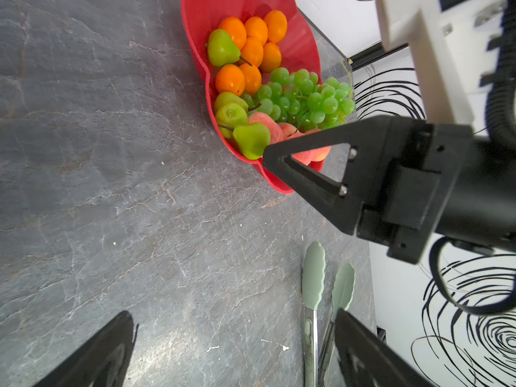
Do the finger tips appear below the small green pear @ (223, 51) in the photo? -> Yes.
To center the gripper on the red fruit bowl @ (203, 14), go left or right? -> Hmm, left.
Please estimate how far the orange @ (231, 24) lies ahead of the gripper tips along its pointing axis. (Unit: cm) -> About 22.7 cm along the axis.
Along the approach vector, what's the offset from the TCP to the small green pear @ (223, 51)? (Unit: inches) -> Approx. 7.8 in.
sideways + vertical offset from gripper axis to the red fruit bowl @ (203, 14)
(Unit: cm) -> Shift 2.7 cm left and 14.0 cm up.
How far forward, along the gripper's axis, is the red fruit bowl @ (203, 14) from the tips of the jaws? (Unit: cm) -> About 19.4 cm.
